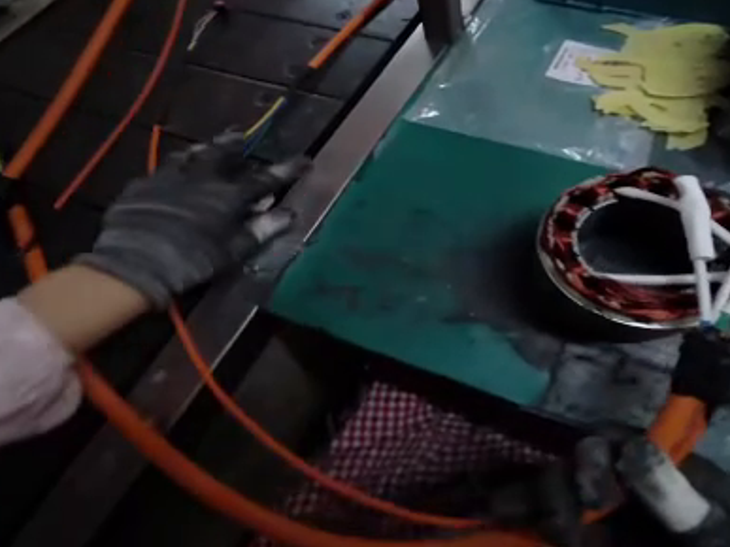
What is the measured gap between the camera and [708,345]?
0.286m

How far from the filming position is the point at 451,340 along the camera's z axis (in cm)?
42.2

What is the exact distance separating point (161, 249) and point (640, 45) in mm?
453

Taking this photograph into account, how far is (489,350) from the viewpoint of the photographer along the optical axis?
41.7 centimetres

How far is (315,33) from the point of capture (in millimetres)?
543

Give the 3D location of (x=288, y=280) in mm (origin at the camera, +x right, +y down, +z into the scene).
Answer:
(-54, 2, 452)

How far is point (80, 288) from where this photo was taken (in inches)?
14.36

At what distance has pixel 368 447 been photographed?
533 mm

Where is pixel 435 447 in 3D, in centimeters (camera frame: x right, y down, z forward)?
(5.9, 17.4, 53.4)

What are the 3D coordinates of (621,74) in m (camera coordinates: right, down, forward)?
(0.221, -0.223, 0.454)

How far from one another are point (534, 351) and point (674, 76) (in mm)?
317

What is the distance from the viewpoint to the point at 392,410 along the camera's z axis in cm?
54.4

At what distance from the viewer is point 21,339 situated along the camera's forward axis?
34.2 cm

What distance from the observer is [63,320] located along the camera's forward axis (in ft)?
1.195
